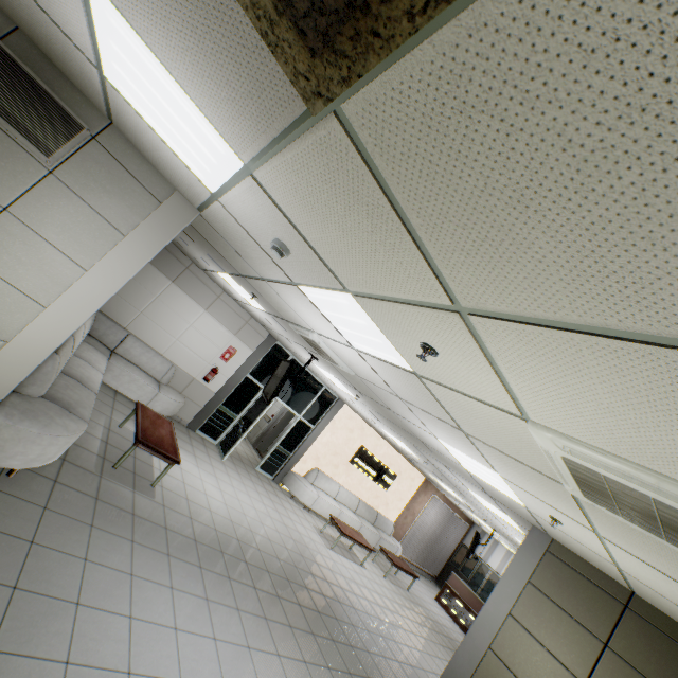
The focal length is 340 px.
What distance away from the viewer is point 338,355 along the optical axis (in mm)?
4820

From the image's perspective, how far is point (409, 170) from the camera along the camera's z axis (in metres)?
1.11

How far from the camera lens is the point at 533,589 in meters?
4.63

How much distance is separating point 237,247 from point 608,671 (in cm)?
627

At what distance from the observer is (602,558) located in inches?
148

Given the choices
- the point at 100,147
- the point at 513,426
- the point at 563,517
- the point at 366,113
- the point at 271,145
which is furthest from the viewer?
the point at 563,517

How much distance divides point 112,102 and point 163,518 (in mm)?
4926

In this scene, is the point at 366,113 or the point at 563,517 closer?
the point at 366,113

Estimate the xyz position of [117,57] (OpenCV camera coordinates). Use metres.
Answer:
(-1.26, -1.60, 1.93)

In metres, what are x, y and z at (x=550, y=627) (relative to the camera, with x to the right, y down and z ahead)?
(2.68, 3.66, 4.30)

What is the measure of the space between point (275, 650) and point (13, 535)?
125 inches

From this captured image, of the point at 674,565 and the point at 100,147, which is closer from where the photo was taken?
the point at 674,565

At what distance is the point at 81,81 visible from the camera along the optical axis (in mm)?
2736

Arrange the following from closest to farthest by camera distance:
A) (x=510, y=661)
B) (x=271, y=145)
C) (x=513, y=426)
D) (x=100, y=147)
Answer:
1. (x=271, y=145)
2. (x=513, y=426)
3. (x=100, y=147)
4. (x=510, y=661)

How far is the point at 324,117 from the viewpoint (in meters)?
1.20

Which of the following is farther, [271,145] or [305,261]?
[305,261]

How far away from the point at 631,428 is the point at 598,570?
14.7ft

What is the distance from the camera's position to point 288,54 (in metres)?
0.94

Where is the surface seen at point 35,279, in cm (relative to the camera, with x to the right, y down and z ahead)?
(-277, -55, 309)

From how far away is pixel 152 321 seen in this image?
8086 millimetres

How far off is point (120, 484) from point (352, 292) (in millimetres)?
4548

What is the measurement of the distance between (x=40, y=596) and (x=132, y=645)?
2.83 feet

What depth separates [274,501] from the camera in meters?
8.98
